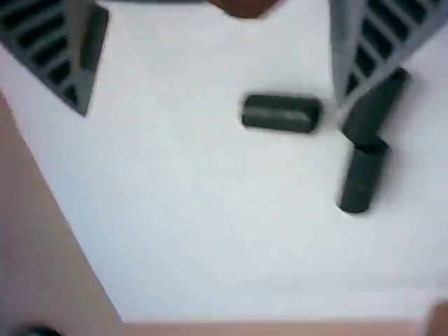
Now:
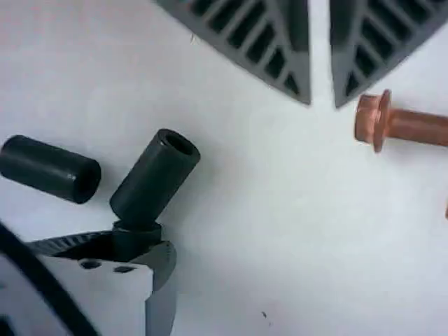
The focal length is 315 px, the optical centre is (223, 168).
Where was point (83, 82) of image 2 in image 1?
out of view
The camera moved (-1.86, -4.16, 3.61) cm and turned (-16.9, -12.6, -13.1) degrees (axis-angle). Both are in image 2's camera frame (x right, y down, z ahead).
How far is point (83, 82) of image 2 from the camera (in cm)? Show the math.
Match in image 1: out of view, so can't triangulate
Depth ≈ 20.9 cm
